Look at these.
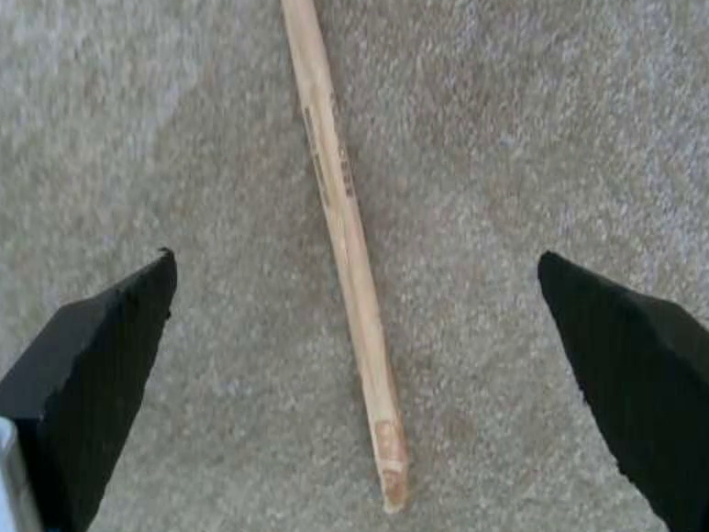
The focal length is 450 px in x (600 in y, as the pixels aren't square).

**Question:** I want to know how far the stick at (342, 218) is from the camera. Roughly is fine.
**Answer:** It's about 20 cm away.

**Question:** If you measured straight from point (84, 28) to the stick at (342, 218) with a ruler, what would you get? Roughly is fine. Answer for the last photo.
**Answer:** About 14 cm.

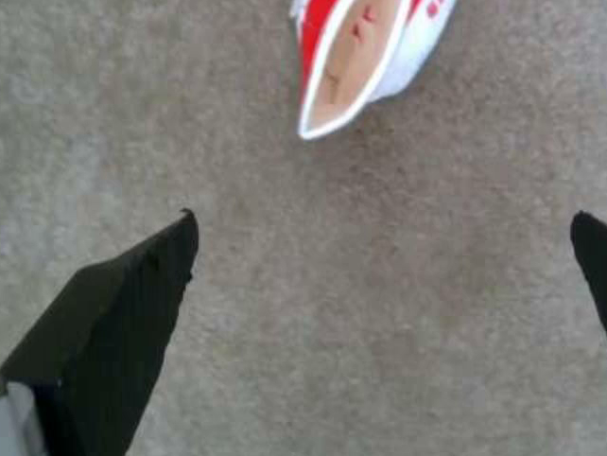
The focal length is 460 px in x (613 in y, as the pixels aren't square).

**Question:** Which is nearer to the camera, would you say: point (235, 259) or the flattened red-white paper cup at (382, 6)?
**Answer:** The flattened red-white paper cup at (382, 6) is closer to the camera.

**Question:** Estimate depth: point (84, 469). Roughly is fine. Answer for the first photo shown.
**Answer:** Approximately 8 cm.

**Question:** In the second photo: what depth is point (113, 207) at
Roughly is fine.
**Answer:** Close to 29 cm.

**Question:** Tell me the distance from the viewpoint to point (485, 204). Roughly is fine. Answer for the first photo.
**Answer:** 22 cm from the camera.

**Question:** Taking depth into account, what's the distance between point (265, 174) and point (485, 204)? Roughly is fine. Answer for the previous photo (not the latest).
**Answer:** 11 cm or so.

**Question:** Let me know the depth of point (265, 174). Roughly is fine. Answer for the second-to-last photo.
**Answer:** Roughly 21 cm from the viewpoint.

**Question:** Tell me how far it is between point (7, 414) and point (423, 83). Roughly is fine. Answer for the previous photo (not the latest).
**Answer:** Straight line: 20 cm.

